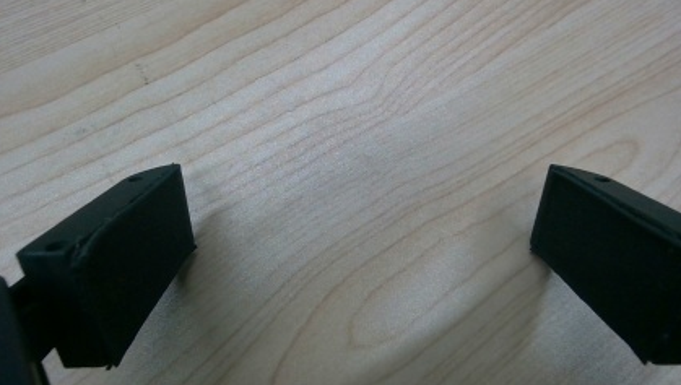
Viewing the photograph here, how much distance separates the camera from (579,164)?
0.107 meters

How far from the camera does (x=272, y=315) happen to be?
9.2 centimetres

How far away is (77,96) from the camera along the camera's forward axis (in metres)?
0.113

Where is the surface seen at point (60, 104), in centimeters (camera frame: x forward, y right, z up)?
(11.2, -9.0, 2.8)

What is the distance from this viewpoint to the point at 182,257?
0.280 feet

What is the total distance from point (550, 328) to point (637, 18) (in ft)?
0.385

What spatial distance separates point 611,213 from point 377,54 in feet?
0.276

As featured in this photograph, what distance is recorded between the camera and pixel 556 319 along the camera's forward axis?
9.2 cm

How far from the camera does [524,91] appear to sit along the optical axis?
11.6 cm

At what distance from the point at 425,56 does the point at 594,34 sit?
62mm

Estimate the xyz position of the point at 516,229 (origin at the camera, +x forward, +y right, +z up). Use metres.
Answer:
(0.100, 0.050, -0.011)

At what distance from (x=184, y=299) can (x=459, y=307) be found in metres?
0.073

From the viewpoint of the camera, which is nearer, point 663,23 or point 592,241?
point 592,241

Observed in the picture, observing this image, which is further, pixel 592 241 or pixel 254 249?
pixel 254 249

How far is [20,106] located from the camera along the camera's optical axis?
0.366 feet

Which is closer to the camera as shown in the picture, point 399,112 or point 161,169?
point 161,169

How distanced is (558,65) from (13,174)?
0.176 m

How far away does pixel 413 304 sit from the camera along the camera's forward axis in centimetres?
9.3

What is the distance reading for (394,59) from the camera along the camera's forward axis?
0.120m

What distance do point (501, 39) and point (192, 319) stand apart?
13.2 cm

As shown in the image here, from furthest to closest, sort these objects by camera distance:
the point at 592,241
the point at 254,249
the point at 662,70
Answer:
1. the point at 662,70
2. the point at 254,249
3. the point at 592,241

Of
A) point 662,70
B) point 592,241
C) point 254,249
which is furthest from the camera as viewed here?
point 662,70

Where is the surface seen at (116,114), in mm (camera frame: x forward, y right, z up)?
(111, -71, 25)
